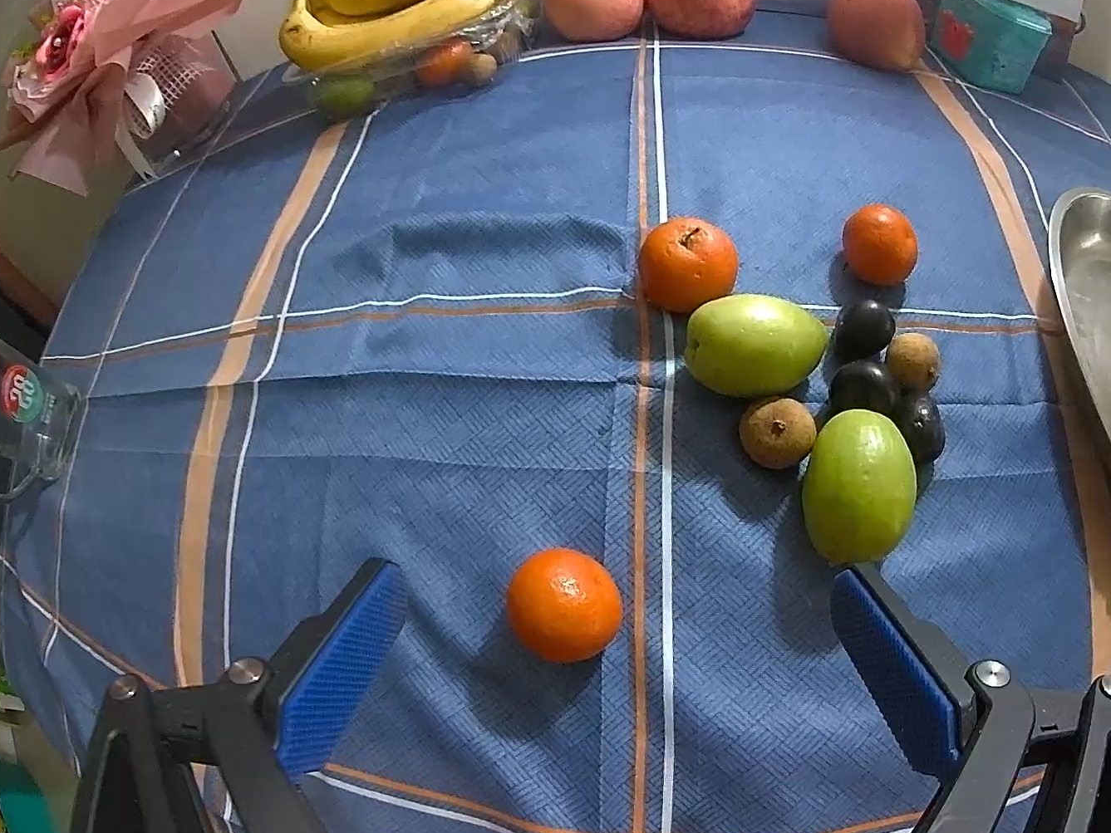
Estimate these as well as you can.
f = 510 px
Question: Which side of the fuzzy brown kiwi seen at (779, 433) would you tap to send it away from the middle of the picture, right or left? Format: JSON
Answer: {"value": "left"}

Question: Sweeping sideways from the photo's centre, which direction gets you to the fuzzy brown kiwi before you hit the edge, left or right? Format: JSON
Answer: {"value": "right"}

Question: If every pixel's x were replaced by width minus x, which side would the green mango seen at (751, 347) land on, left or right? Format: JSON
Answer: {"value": "left"}

